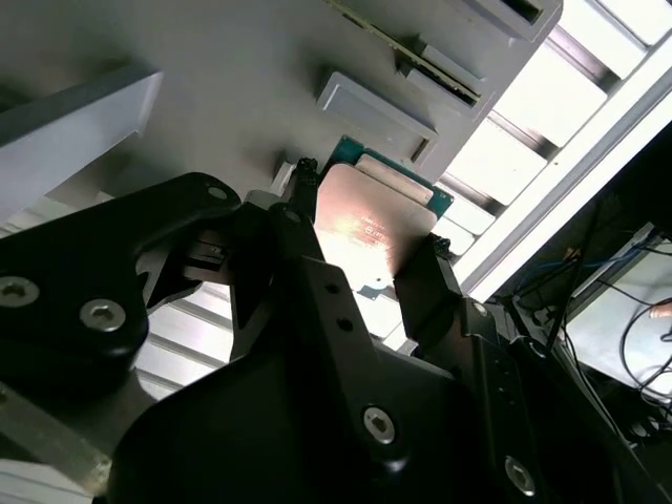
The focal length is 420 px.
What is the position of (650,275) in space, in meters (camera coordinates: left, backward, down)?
(-0.862, -1.123, 0.070)

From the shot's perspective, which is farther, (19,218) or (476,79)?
(19,218)

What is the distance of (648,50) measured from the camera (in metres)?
0.190

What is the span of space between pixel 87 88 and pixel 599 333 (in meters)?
1.440

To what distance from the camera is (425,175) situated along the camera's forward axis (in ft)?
0.710

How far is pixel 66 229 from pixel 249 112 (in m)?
0.139

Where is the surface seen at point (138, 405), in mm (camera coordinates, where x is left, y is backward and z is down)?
(30, -63, 24)

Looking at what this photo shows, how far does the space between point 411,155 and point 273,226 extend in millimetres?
119

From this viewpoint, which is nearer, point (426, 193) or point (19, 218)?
point (426, 193)

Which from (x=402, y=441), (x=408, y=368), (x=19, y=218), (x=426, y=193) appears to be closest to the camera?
(x=402, y=441)

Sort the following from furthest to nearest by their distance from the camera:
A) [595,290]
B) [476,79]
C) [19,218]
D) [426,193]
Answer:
[595,290] → [19,218] → [476,79] → [426,193]

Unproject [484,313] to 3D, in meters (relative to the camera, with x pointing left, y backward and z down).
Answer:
(-0.043, -0.118, 0.018)

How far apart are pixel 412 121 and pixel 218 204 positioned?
118 millimetres

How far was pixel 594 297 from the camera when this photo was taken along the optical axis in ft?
3.829

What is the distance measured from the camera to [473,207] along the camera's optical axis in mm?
234

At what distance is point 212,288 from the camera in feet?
0.875

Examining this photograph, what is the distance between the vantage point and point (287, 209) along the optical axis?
0.111 metres

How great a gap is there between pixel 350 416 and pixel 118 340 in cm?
3.6

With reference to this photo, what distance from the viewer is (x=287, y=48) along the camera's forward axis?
0.184 m

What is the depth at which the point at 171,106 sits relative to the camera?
0.198m

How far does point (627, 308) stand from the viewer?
118.8 cm

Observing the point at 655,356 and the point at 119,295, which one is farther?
the point at 655,356

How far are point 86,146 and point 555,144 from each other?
0.216 metres
